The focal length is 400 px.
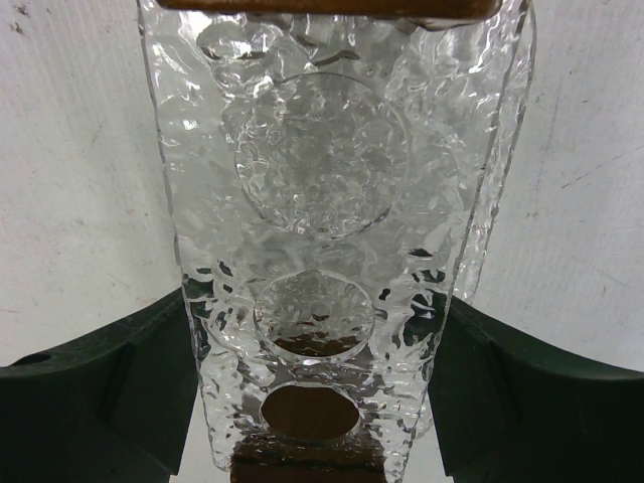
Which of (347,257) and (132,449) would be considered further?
(347,257)

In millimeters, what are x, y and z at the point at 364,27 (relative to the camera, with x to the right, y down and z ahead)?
(8, -38, 70)

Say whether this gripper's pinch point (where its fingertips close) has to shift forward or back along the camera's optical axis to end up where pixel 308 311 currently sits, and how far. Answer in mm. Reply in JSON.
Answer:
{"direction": "back", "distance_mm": 47}

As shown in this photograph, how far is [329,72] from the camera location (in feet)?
0.24

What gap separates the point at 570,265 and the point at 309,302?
0.14 meters

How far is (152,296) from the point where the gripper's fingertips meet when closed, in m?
0.11

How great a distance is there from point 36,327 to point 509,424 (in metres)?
0.26

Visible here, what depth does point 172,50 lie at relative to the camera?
0.243ft

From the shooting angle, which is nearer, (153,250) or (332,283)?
(332,283)

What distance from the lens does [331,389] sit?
4.69 inches

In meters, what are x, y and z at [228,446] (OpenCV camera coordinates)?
(-0.032, 0.073, 0.139)

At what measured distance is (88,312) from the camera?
0.22m

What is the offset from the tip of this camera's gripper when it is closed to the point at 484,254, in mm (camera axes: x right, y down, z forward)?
(79, -12, 33)

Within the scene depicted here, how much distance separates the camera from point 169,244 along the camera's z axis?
0.19m

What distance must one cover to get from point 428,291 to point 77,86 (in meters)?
0.15

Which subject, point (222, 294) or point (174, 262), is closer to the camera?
point (222, 294)

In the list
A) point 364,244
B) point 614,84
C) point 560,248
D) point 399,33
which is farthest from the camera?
point 560,248

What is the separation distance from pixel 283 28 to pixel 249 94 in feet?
0.04

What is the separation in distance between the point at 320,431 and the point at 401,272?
0.225 feet

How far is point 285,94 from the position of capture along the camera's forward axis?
77mm

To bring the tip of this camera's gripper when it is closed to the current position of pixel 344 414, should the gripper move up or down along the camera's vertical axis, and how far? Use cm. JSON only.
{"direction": "down", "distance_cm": 3.7}

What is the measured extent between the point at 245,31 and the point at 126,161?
0.402 ft

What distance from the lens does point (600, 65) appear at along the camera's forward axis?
14.0cm

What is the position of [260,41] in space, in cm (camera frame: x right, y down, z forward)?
(-1.1, -3.6, 7.2)

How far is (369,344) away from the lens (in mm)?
108

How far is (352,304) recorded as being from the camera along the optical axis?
0.331 ft

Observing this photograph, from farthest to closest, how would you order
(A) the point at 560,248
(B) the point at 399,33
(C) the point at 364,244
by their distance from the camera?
(A) the point at 560,248, (C) the point at 364,244, (B) the point at 399,33
